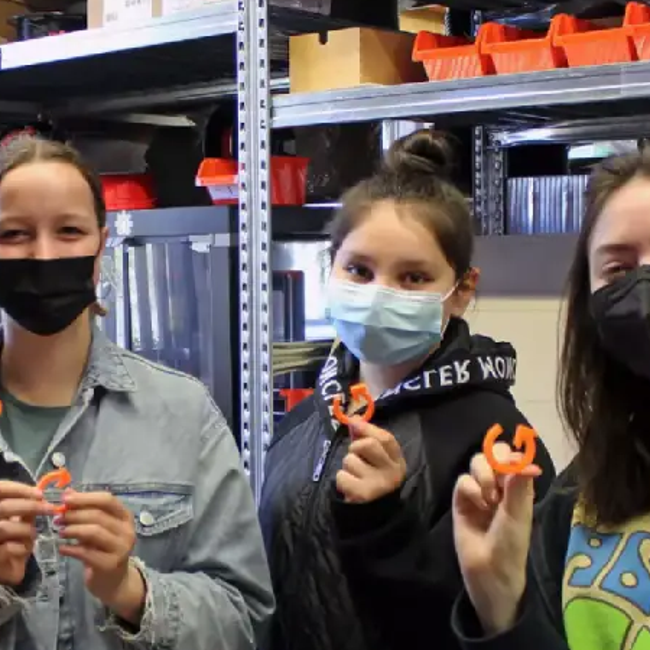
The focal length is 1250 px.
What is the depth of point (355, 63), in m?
2.301
